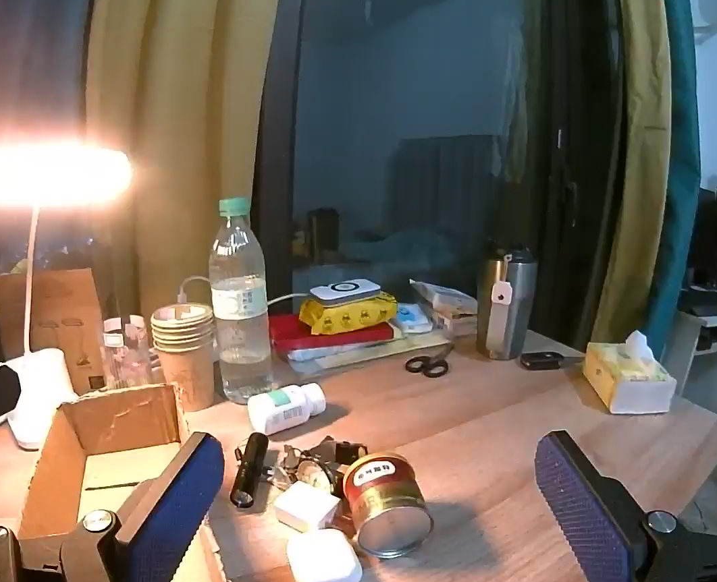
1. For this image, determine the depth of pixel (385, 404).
About 18.5 inches
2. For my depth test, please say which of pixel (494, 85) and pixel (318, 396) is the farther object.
Pixel (494, 85)
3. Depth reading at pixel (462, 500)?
About 12.2 inches
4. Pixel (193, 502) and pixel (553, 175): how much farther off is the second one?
About 38.2 inches
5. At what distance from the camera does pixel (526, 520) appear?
About 10.9 inches
